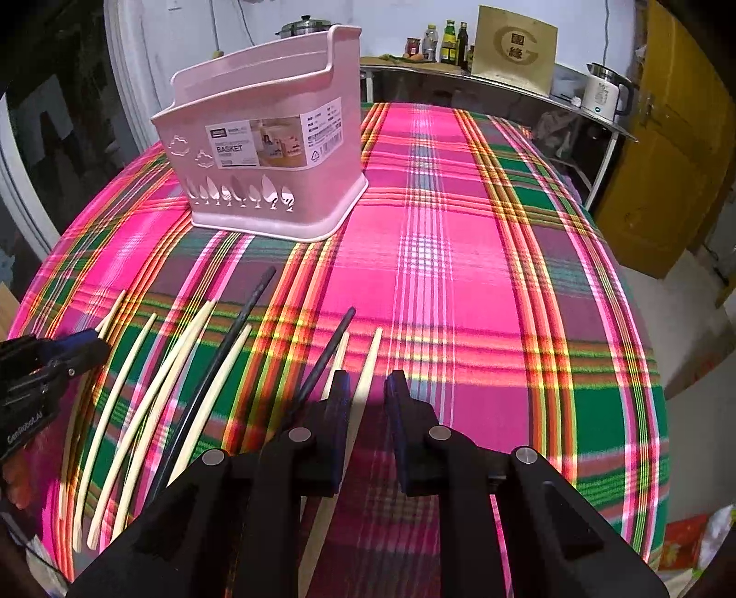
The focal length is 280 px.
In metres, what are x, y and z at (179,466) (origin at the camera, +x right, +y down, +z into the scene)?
(-0.091, 0.077, 0.100)

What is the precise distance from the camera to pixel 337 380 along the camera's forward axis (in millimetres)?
104

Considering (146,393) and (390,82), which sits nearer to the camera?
(146,393)

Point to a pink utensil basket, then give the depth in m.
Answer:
(267, 184), 0.160 m

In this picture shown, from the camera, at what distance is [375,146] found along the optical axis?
0.279 metres

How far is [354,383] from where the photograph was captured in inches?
5.03

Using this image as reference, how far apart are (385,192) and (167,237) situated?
199 mm

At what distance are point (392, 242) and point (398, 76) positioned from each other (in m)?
1.278

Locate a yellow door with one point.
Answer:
(667, 161)

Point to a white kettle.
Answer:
[601, 94]

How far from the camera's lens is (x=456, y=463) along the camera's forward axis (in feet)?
0.197

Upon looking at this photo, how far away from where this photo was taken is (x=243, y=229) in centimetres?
19.6

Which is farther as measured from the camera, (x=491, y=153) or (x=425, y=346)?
(x=491, y=153)

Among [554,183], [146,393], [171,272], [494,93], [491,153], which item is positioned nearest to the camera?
[146,393]

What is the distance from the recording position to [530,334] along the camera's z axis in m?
0.137

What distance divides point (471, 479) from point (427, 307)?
0.343ft

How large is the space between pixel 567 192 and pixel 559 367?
0.220m

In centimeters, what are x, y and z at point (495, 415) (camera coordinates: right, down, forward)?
(6.0, 4.9, 11.5)

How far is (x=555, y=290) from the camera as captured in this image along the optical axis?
0.153 m

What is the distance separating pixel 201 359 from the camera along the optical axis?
5.37 inches
